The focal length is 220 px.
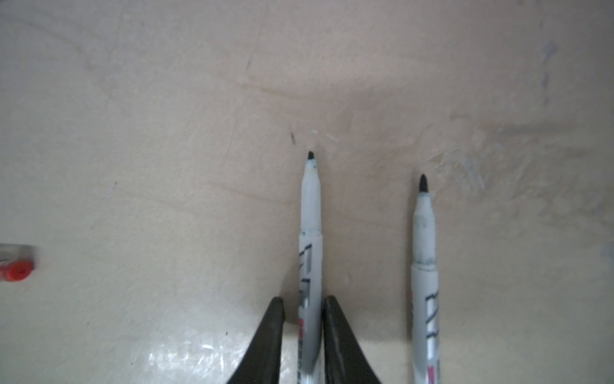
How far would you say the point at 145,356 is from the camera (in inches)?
4.02

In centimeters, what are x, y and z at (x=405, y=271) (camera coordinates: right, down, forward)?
(4.7, 3.5, 9.9)

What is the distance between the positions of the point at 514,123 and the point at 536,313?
82 mm

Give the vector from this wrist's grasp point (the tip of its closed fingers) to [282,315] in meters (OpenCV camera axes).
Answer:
(-0.009, -0.003, -0.008)

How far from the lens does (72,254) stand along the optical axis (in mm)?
101

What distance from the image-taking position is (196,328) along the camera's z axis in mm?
101

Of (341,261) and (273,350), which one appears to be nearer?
(273,350)

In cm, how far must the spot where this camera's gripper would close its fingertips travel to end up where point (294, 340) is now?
1.6

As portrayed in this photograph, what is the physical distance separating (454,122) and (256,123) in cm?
8.9

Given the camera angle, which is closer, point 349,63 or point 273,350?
point 273,350

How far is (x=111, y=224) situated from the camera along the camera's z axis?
0.330 feet

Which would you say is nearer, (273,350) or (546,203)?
(273,350)

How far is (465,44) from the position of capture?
3.76 inches

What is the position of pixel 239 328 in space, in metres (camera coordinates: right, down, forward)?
(-0.030, 0.060, 0.100)

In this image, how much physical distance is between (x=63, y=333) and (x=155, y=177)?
8.3 centimetres

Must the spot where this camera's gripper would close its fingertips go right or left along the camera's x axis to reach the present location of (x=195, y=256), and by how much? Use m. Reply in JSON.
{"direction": "left", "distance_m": 0.051}

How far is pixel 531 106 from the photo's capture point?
96 mm

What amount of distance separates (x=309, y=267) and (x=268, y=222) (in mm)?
26

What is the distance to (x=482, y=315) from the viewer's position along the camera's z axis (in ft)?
0.326

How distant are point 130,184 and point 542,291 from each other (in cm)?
19.4

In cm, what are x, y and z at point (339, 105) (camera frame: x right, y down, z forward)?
(1.6, -3.6, 9.7)

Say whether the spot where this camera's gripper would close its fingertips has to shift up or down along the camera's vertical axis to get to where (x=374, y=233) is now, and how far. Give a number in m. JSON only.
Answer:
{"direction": "up", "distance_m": 0.032}

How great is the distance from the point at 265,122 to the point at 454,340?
0.128 metres

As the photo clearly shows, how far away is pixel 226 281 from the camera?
10.0 cm

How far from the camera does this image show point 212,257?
0.100 metres
